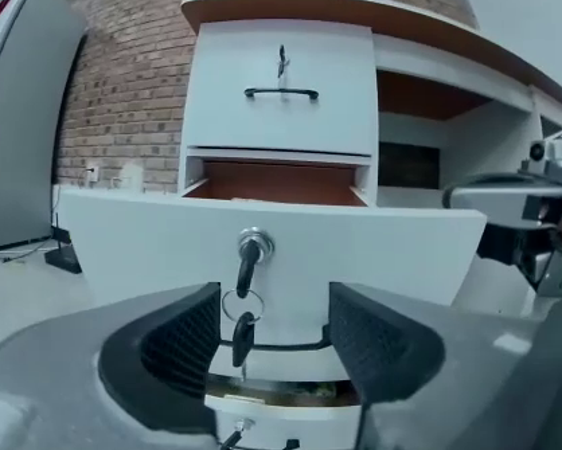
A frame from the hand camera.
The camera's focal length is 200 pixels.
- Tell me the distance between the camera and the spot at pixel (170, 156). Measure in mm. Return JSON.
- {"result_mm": 837}
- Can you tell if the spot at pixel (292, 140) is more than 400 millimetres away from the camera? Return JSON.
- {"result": false}
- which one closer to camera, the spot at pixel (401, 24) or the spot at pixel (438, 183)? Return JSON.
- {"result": "spot at pixel (401, 24)"}
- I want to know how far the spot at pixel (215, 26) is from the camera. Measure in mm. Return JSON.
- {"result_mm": 255}
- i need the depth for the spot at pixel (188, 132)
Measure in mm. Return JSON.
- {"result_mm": 288}
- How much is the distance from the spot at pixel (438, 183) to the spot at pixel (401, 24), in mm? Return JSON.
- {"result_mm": 715}
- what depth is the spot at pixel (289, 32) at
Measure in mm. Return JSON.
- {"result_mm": 255}
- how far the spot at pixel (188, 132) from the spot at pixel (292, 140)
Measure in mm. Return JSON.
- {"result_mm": 169}
